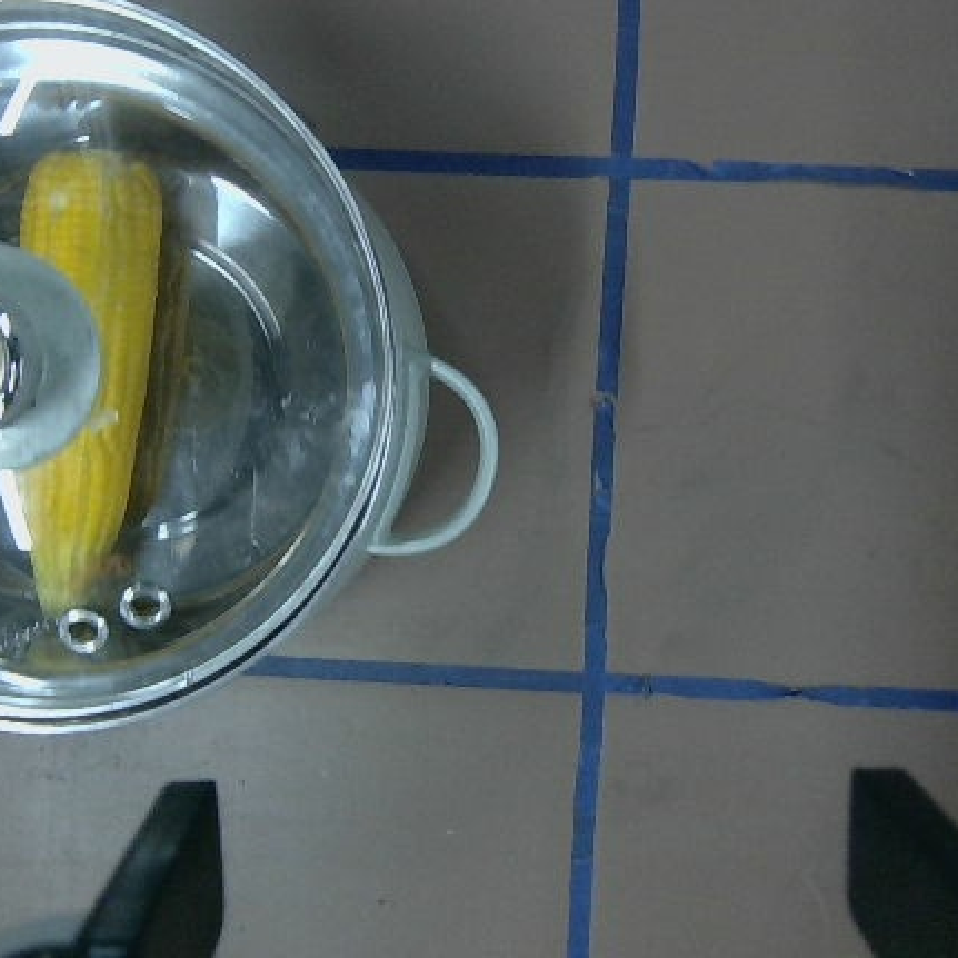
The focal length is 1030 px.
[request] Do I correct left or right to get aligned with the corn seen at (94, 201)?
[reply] Left.
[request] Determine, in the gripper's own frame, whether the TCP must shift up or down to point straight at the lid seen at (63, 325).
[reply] Up.
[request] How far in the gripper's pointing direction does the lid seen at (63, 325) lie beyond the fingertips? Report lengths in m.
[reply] Around 0.173 metres.
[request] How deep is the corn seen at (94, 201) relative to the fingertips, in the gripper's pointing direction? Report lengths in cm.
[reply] Around 23.9 centimetres.
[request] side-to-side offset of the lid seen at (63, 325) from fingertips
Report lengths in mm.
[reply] 136 millimetres to the left.
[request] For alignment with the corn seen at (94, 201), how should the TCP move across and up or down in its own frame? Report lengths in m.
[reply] 0.148 metres to the left, 0.119 metres up.
